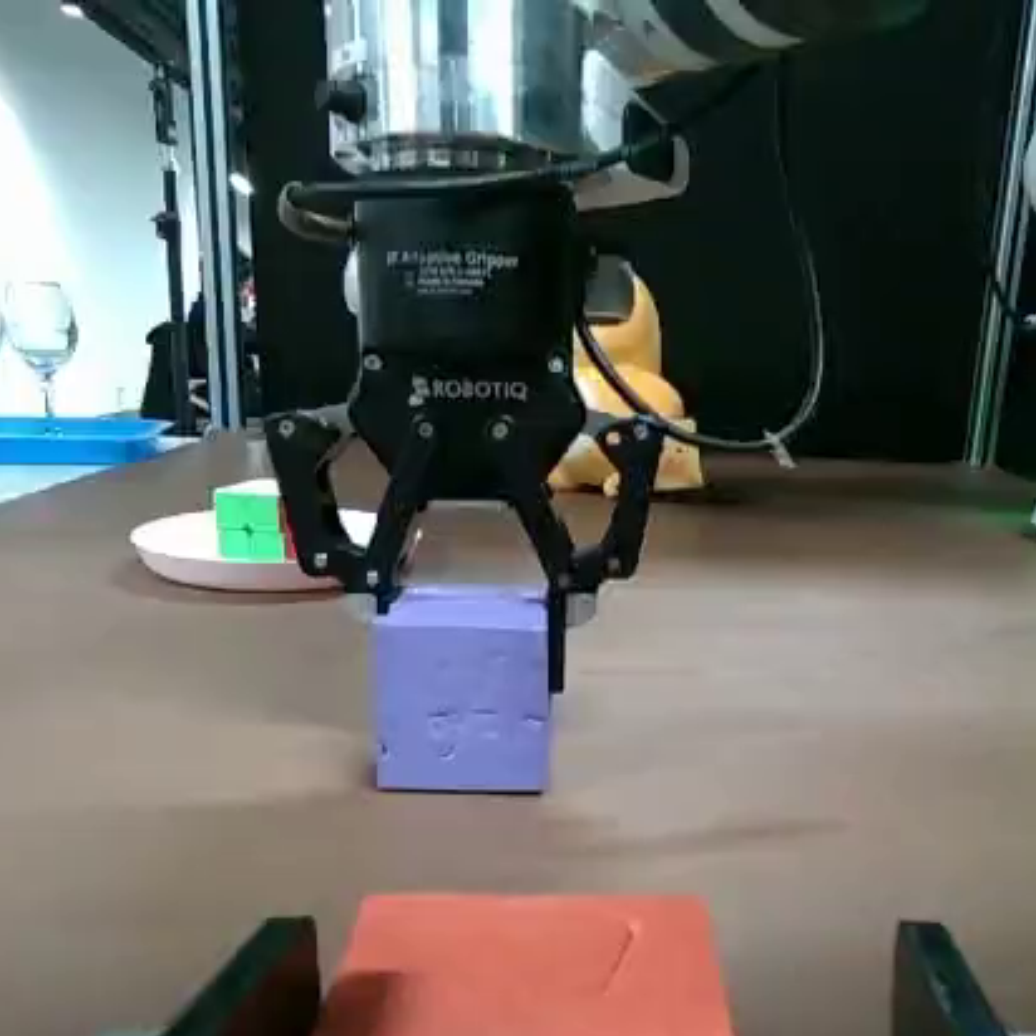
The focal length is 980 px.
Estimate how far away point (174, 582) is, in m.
0.597
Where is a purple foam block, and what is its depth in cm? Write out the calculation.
Position in the image: (461, 692)
Opposite edges: (464, 790), (469, 586)
Apparent size = √((469 − 464)² + (790 − 586)²) = 204 px
Real size ≈ 7.2 cm
Distance from the camera = focal length × real size / apparent size = 980 × 7.2 / 204 = 34.6 cm
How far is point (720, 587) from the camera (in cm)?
66.6
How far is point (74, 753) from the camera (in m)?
0.356
